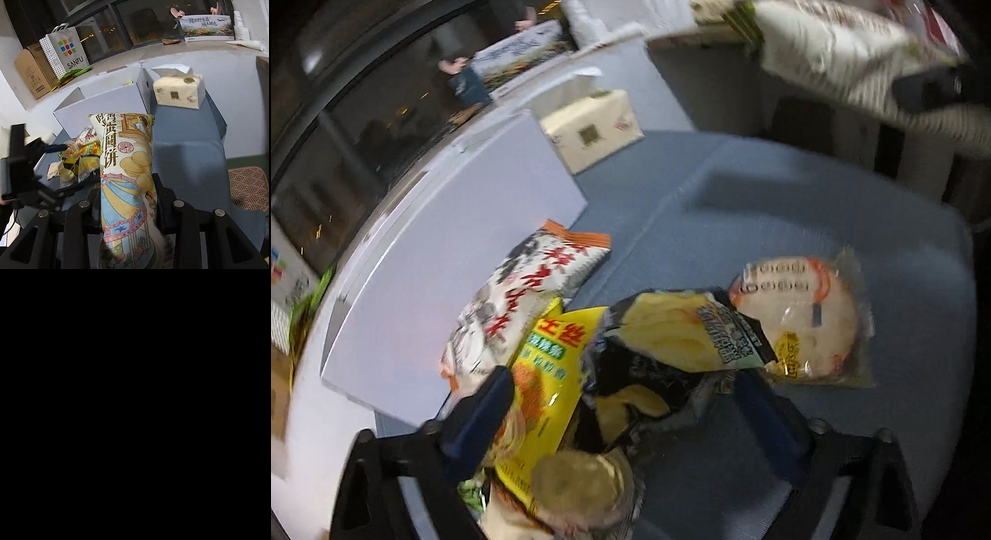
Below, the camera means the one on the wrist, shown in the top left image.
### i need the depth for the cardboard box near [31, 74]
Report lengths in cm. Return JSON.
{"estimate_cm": 71.9}

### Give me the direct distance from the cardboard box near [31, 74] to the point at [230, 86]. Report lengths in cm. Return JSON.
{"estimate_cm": 116.6}

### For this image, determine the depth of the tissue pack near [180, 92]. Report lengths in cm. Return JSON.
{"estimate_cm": 34.5}

